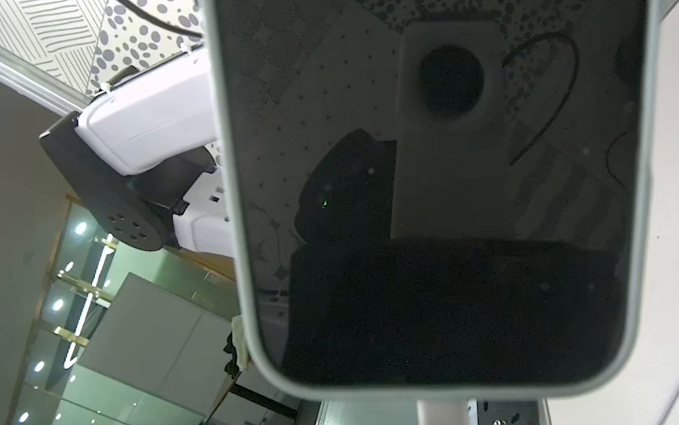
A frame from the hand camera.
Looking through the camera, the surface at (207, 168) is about 17.3 in away.
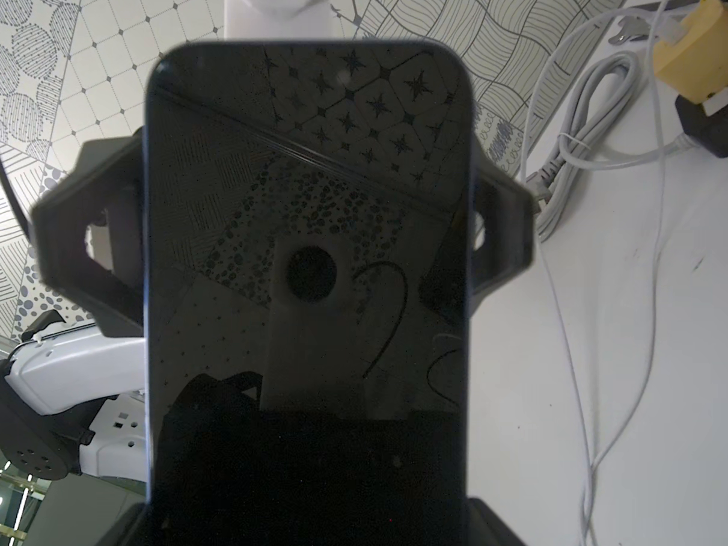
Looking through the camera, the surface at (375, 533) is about 3.4 in away.
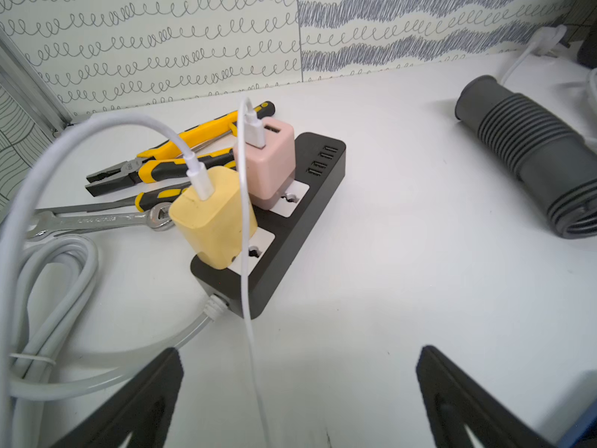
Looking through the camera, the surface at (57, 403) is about 5.8 in away.
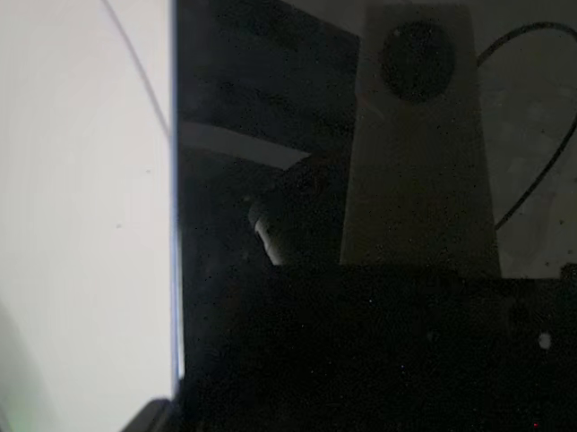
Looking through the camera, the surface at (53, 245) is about 15.7 in away.
